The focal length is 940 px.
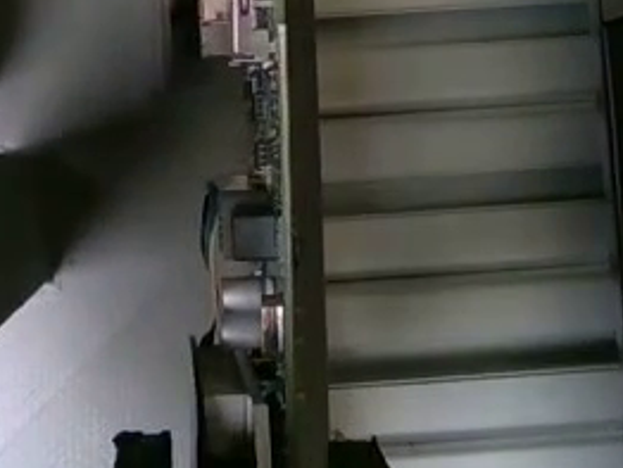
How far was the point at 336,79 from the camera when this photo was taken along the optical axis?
229 millimetres

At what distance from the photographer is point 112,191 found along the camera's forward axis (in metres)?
0.218

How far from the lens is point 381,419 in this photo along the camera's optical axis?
237 millimetres

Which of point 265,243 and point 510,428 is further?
point 510,428

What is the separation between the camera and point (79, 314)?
219mm

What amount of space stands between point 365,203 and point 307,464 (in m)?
0.110

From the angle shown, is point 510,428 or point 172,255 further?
point 510,428

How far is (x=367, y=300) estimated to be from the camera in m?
0.235

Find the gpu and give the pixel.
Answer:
[291,222]

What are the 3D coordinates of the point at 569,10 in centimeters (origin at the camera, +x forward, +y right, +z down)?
(23.5, 6.3, -5.5)

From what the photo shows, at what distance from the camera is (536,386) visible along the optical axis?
0.241 meters

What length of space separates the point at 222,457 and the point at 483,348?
116 millimetres

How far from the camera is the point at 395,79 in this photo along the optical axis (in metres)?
0.231

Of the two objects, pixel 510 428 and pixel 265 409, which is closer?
pixel 265 409

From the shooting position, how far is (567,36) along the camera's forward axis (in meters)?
0.235

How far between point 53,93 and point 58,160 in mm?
16

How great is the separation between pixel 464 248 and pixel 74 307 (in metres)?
0.095

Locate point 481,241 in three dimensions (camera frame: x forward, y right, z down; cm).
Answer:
(23.7, 4.0, 0.1)
